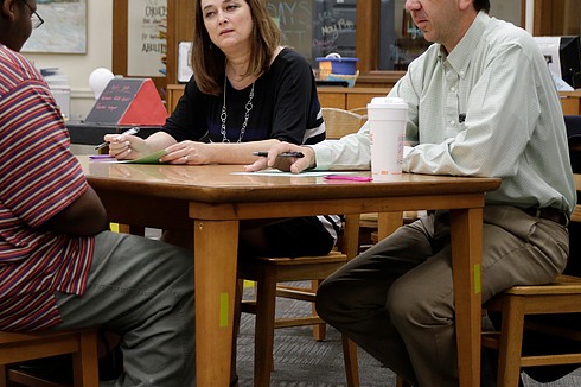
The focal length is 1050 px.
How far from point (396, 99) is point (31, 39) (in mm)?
8127

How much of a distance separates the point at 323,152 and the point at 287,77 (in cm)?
55

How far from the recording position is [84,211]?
6.16 ft

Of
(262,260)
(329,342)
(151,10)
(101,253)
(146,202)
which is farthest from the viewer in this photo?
(151,10)

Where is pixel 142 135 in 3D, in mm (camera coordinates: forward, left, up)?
(3729, 524, 204)

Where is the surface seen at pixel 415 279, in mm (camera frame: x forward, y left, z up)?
(2384, -283, -195)

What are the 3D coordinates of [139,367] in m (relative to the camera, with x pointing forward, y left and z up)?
(2.00, 0.29, -0.33)

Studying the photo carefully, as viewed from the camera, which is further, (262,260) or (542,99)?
(262,260)

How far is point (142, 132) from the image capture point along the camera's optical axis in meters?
3.76

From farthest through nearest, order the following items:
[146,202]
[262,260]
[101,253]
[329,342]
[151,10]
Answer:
[151,10], [329,342], [262,260], [146,202], [101,253]

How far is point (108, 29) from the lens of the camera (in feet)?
32.8

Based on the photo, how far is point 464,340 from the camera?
230 centimetres

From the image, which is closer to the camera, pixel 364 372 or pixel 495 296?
pixel 495 296

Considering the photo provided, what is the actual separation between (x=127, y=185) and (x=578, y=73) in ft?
14.5

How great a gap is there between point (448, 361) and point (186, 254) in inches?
27.3

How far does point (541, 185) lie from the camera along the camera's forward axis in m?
2.41

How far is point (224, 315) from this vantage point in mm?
1896

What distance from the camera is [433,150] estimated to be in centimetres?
230

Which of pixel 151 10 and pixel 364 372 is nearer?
pixel 364 372

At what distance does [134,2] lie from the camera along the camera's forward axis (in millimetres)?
9694

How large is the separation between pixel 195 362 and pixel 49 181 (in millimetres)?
471

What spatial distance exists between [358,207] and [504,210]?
56cm

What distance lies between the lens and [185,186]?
184cm
